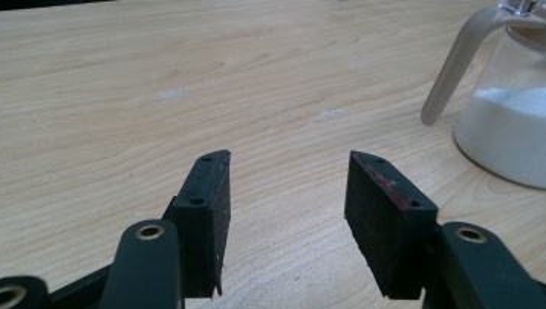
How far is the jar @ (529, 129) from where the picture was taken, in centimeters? 18.9 centimeters, roughly.
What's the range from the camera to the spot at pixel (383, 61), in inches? Estimated at 13.2 inches.
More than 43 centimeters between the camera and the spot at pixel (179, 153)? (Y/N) N
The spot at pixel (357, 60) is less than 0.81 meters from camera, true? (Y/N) Y
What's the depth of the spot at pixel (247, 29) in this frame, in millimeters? It's 381 millimeters away.
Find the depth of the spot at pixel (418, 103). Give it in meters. Maybe 0.276 meters.
